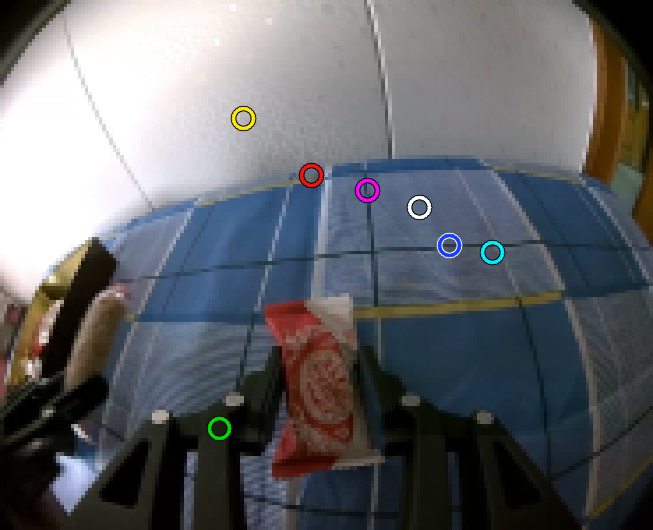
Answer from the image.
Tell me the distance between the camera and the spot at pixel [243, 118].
26.7 cm
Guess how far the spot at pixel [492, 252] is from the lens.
17.2 cm
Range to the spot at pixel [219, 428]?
6.2 cm
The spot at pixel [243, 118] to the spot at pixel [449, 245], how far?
29.4 cm
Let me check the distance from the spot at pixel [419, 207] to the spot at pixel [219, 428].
23.5 cm
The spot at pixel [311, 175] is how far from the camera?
29.9 cm
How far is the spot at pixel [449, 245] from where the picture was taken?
18.7 cm
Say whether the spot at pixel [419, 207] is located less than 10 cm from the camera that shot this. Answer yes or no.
No
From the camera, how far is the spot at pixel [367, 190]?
25.3 cm
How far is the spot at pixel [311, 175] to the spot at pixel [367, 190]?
8.6 cm
